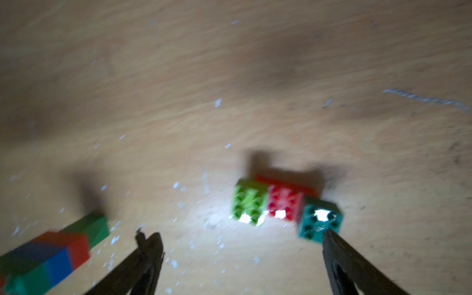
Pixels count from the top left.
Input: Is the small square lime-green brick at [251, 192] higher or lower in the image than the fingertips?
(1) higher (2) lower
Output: 1
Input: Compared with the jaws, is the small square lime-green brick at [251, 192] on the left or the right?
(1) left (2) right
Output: 2
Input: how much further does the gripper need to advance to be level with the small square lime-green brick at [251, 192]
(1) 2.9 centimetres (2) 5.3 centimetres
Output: 2
